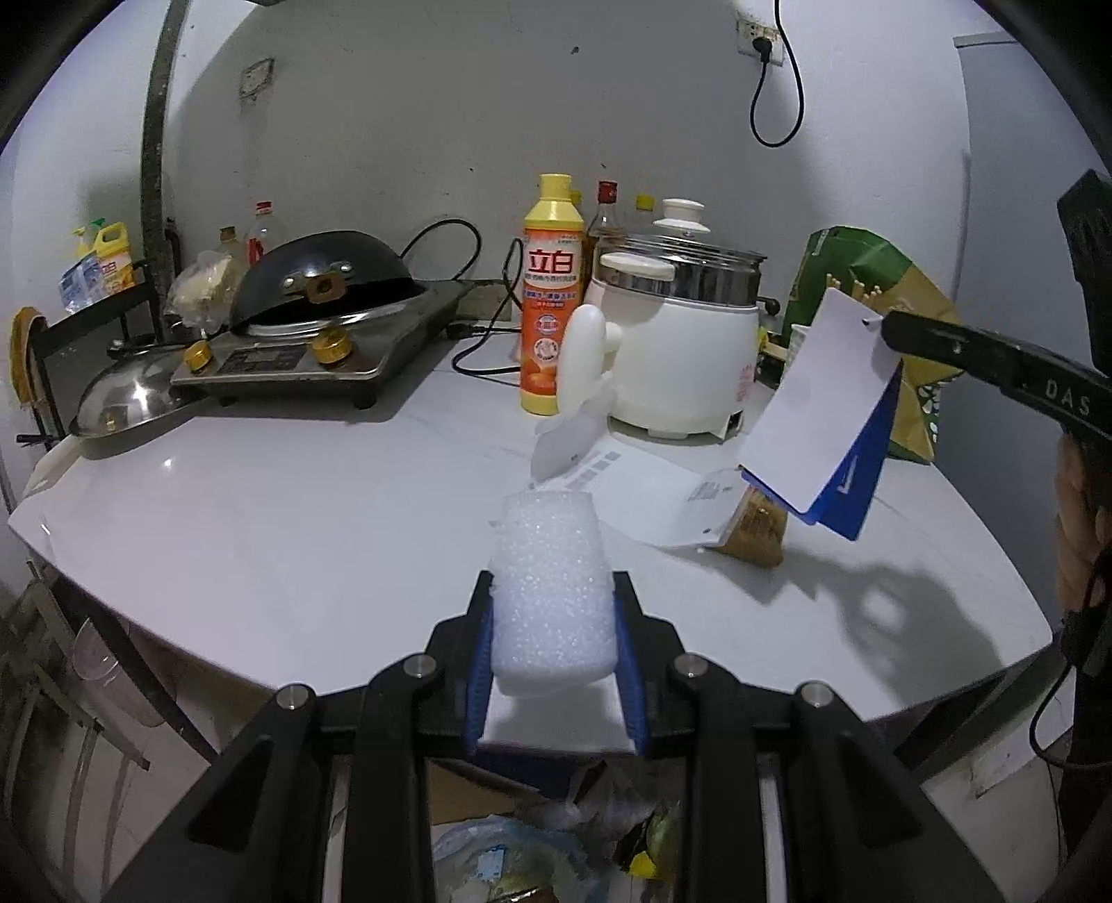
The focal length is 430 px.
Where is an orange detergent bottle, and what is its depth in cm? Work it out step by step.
Position in the image: (551, 299)
Edges: (521, 293), (581, 295)
Span in pixels = √((581 - 521)² + (295 - 293)²) = 60 px
Actual span ≈ 5.4 cm
Distance from the camera = focal length × actual span / span in pixels = 430 × 5.4 / 60 = 38.7 cm
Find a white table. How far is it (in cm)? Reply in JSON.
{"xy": [279, 528], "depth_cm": 27.2}
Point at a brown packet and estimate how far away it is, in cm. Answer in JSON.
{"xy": [755, 532], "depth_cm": 26.7}
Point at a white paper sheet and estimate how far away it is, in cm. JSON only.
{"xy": [640, 494], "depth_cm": 32.6}
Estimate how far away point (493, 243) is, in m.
0.670
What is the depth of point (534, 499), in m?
0.131
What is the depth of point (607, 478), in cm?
34.2
